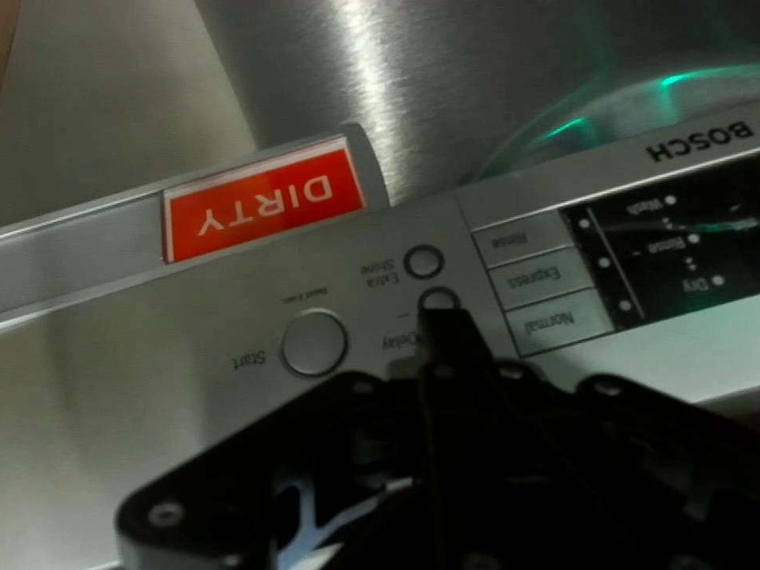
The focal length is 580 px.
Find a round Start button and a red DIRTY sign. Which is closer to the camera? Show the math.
Round Start button: pixel (314, 342), depth ≈ 18.4 cm
Red DIRTY sign: pixel (266, 198), depth ≈ 22.9 cm
Depths: 18.4 < 22.9
Closer to the camera: round Start button
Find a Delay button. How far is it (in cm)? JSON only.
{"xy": [440, 298], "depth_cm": 18.3}
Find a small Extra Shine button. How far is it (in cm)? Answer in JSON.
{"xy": [423, 260], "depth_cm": 19.0}
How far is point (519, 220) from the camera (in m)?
0.191
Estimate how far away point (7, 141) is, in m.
0.288
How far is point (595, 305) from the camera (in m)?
0.175
